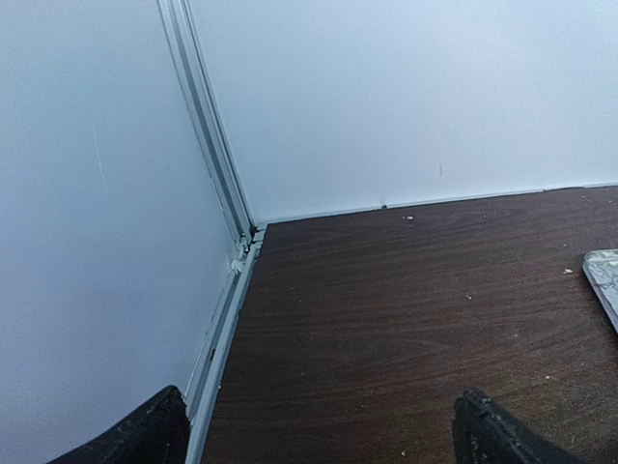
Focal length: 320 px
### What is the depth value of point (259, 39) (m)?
~0.358 meters

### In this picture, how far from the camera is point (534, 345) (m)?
~0.226 meters

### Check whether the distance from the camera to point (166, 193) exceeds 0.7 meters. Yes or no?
no

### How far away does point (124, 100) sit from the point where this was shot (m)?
~0.251 meters

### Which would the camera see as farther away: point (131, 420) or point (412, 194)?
point (412, 194)

